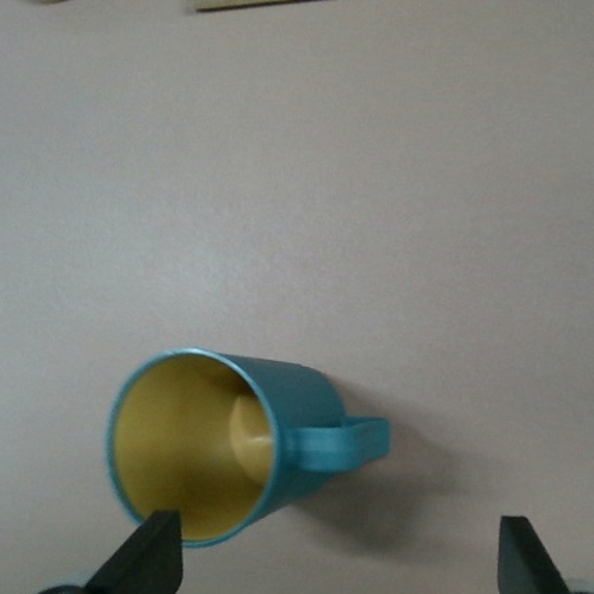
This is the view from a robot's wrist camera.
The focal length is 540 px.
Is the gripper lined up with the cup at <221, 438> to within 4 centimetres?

No

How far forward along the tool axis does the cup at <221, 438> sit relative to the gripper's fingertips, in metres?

0.133

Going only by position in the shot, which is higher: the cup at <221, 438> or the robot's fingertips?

The cup at <221, 438>

